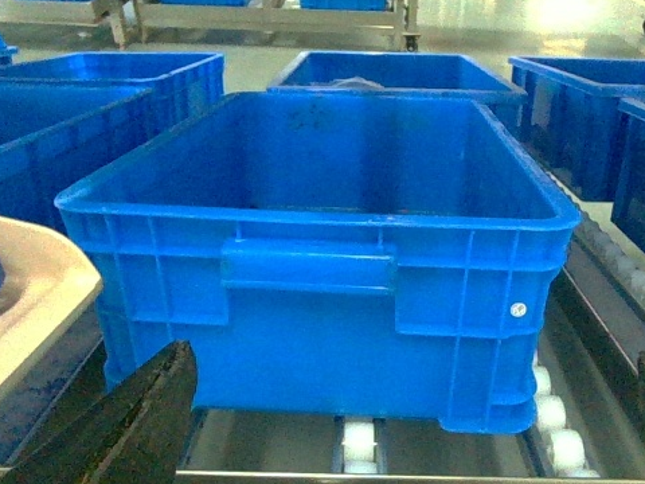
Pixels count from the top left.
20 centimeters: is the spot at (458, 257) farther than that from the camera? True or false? True.
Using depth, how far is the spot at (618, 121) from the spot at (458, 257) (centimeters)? 53.4 centimeters.
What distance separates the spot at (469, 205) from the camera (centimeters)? 63.9 centimeters.
